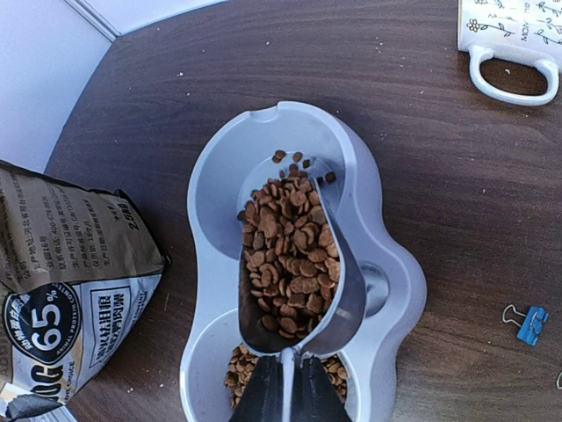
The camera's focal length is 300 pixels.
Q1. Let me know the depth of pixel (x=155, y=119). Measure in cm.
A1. 37.2 centimeters

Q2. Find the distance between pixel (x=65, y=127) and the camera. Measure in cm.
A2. 51.9 centimeters

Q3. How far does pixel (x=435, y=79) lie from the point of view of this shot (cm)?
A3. 24.1 centimeters

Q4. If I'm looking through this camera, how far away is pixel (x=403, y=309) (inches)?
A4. 6.0 inches

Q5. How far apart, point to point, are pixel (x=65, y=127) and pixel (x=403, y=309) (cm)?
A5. 70.5 centimeters

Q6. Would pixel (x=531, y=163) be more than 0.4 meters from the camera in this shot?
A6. No

